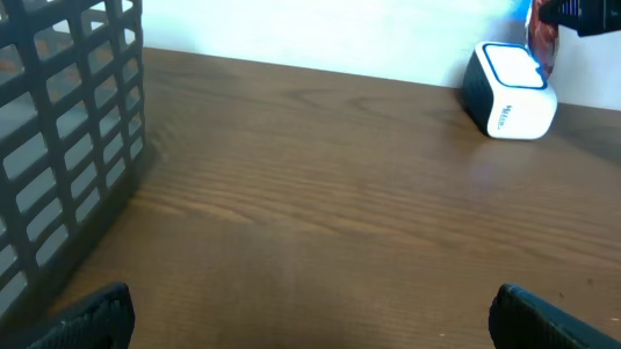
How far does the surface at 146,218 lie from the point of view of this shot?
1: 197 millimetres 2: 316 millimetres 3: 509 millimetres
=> 2
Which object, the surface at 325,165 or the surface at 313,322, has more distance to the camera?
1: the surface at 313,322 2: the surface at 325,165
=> 2
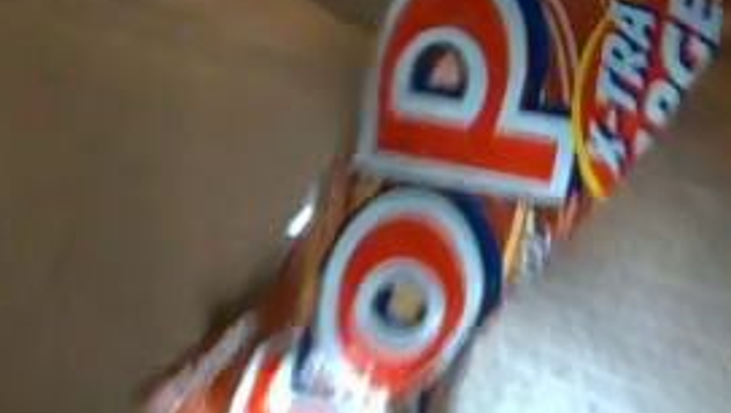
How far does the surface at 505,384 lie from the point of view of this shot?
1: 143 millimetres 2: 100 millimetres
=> 1
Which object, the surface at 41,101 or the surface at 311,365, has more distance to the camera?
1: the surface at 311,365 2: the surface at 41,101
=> 2
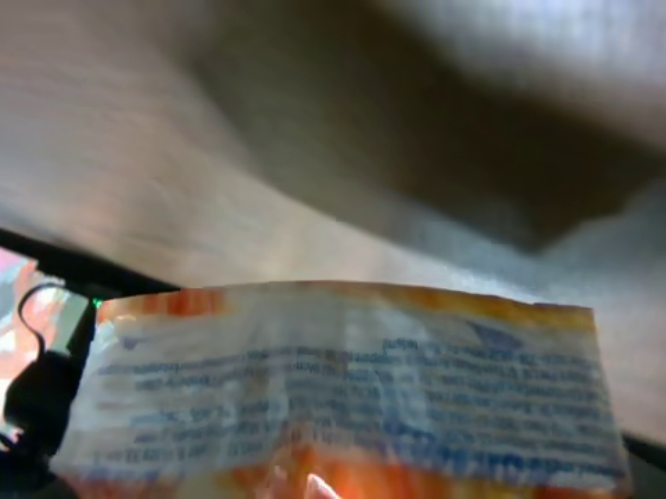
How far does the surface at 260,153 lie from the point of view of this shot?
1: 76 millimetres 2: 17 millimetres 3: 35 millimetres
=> 1
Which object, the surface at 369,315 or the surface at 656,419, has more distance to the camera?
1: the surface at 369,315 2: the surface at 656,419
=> 2
